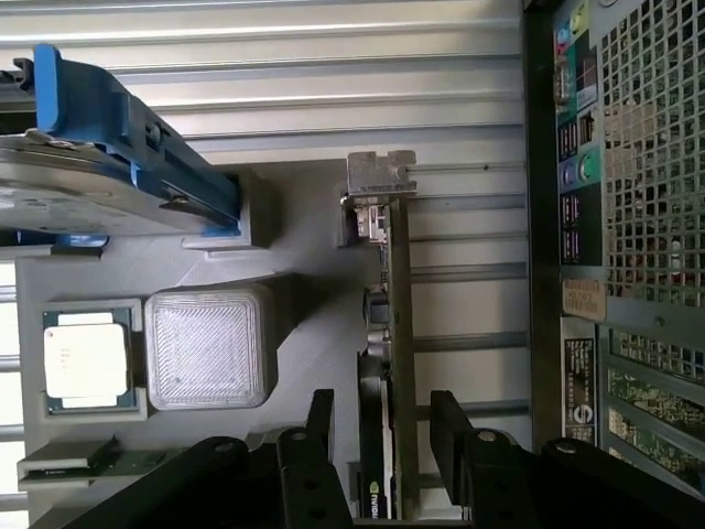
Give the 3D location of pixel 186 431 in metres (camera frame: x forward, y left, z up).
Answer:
(0.240, 0.092, -0.090)

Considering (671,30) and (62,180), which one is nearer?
(62,180)

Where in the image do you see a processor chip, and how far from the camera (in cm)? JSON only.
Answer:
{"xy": [87, 357], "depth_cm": 22.3}

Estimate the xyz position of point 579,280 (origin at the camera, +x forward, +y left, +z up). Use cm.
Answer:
(20.7, -10.9, -0.5)

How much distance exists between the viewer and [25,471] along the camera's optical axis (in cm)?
21.8

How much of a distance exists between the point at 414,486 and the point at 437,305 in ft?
0.336

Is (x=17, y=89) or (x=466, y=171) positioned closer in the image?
(x=17, y=89)

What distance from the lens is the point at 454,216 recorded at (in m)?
0.246

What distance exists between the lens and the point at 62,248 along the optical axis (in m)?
0.207

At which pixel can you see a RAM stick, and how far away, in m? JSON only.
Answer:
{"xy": [123, 464], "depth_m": 0.226}

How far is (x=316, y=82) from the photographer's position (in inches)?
9.63

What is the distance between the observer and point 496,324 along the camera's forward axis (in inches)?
9.71

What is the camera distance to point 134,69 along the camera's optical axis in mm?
244

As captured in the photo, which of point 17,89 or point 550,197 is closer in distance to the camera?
point 17,89

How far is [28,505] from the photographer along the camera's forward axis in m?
0.239

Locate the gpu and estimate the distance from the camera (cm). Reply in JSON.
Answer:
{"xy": [386, 320], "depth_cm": 16.8}

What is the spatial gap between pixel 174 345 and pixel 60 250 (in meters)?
0.148

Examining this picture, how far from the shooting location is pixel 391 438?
16.7 cm

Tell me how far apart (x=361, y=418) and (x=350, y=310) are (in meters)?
0.080

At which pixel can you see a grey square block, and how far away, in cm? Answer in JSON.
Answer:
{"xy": [210, 347], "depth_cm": 10.0}

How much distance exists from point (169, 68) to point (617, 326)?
0.262m
